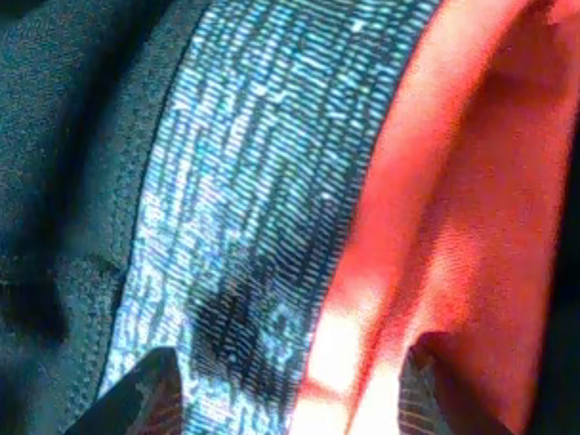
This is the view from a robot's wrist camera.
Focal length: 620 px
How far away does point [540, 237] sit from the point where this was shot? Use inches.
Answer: 3.3 inches
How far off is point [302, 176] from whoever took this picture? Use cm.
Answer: 8.2 centimetres
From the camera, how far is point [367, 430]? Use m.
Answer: 0.095 metres
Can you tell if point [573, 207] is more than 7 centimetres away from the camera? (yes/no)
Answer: Yes
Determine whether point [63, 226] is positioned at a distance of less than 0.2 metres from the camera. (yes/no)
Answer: Yes
